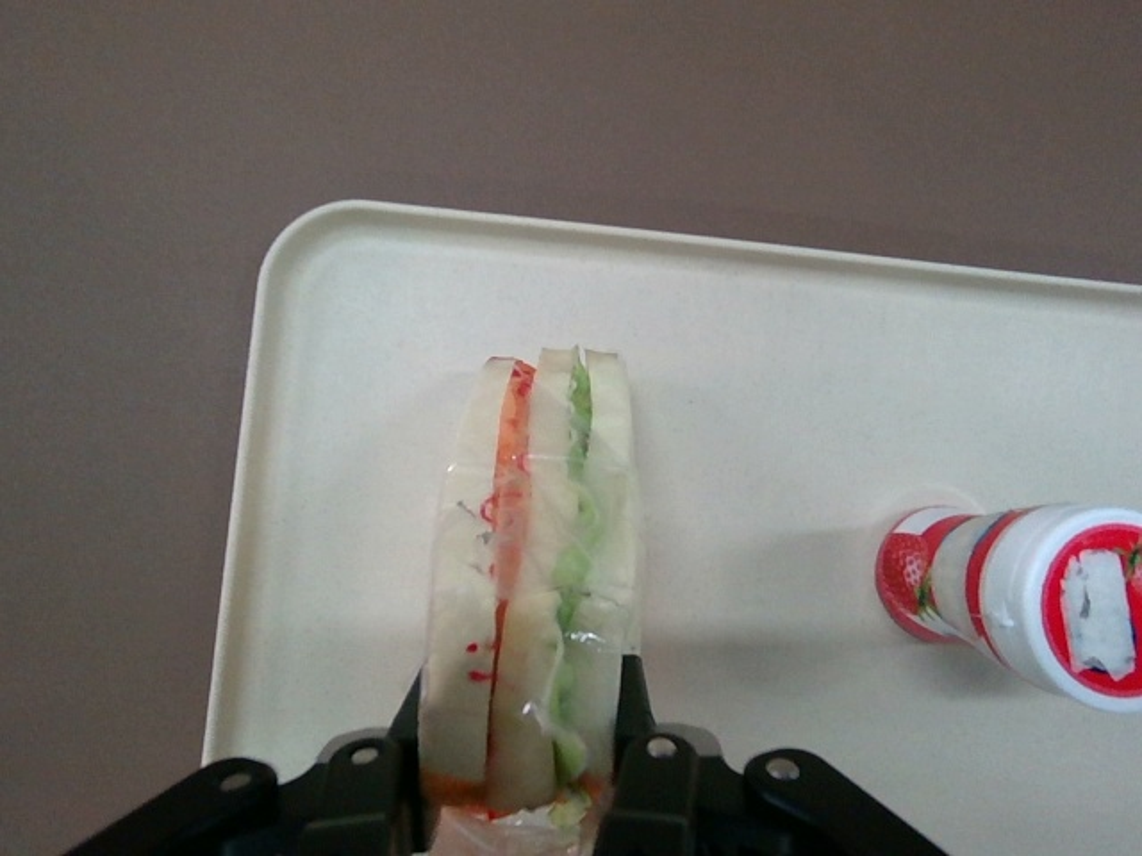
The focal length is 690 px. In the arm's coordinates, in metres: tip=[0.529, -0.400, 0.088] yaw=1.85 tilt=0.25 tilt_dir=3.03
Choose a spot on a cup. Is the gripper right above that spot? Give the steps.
Cup: at (1026, 587)
Where the gripper would land: (525, 659)
Gap right in the image ≈ 0.131 m
Gap up in the image ≈ 0.013 m
Image right, in the arm's axes = (cos(yaw), sin(yaw)) = (cos(1.85), sin(1.85)) = (-0.276, 0.961)
Image up, in the arm's axes = (-sin(yaw), cos(yaw)) = (-0.961, -0.276)
Move = gap right × image right + gap up × image up = 0.131 × (-0.276, 0.961) + 0.013 × (-0.961, -0.276) = (-0.049, 0.122) m
New position = tip + move = (0.529, -0.400) + (-0.049, 0.122) = (0.480, -0.278) m
Length of the move = √((-0.049)² + 0.122²) = 0.131 m
Lined up (within 0.02 m)? 0.131 ≥ 0.02, so no
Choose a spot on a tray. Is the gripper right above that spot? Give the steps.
Tray: at (803, 377)
Where the gripper would land: (525, 659)
Gap right in the image ≈ 0.108 m
Gap up in the image ≈ 0.080 m
Image right, in the arm's axes = (cos(yaw), sin(yaw)) = (cos(1.85), sin(1.85)) = (-0.276, 0.961)
Image up, in the arm's axes = (-sin(yaw), cos(yaw)) = (-0.961, -0.276)
Move = gap right × image right + gap up × image up = 0.108 × (-0.276, 0.961) + 0.080 × (-0.961, -0.276) = (-0.107, 0.082) m
New position = tip + move = (0.529, -0.400) + (-0.107, 0.082) = (0.422, -0.318) m
Length of the move = √((-0.107)² + 0.082²) = 0.135 m
Lined up (within 0.02 m)? 0.135 ≥ 0.02, so no
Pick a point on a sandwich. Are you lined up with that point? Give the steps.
Sandwich: at (534, 555)
Where the gripper would land: (525, 659)
Gap right in the image ≈ 0.002 m
Gap up in the image ≈ 0.028 m
Image right, in the arm's axes = (cos(yaw), sin(yaw)) = (cos(1.85), sin(1.85)) = (-0.276, 0.961)
Image up, in the arm's axes = (-sin(yaw), cos(yaw)) = (-0.961, -0.276)
Move = gap right × image right + gap up × image up = 0.002 × (-0.276, 0.961) + 0.028 × (-0.961, -0.276) = (-0.027, -0.006) m
New position = tip + move = (0.529, -0.400) + (-0.027, -0.006) = (0.502, -0.406) m
Length of the move = √((-0.027)² + (-0.006)²) = 0.028 m
Lined up (within 0.02 m)? 0.028 ≥ 0.02, so no
